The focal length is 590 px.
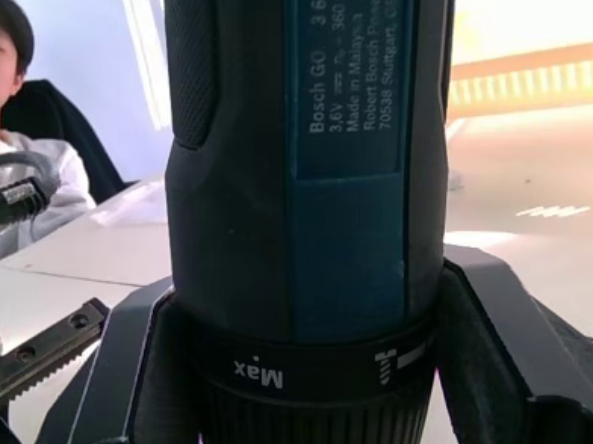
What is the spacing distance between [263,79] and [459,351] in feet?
0.14

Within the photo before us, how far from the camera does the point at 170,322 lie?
3.13 inches

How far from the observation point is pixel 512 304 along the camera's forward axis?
0.07m

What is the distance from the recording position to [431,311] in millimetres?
81

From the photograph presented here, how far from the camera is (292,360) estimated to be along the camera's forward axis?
0.07 metres

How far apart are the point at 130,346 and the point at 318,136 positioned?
34 mm

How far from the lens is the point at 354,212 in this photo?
0.07 m

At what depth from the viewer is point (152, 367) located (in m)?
0.07

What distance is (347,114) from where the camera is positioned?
6.5 centimetres

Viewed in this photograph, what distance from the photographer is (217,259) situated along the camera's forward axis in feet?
0.24

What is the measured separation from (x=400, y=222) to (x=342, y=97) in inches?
0.66

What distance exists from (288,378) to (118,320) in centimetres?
2.4

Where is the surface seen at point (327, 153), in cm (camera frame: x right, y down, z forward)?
(0.3, -0.7, 6.6)

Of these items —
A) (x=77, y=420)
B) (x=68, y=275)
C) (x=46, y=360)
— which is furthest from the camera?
(x=68, y=275)

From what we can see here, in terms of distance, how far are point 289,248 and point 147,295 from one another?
0.091 feet

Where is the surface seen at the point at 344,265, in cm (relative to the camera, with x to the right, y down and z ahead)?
(0.6, 0.5, 7.0)

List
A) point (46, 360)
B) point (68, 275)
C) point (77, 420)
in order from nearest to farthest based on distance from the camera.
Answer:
1. point (77, 420)
2. point (46, 360)
3. point (68, 275)

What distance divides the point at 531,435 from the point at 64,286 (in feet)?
1.66

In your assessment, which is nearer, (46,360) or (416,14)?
(416,14)

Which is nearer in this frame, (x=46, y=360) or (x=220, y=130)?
(x=220, y=130)

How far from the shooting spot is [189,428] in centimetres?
8.2

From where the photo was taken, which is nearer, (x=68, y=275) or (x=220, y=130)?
(x=220, y=130)

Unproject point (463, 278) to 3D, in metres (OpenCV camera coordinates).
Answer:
(0.022, 0.008, 0.080)
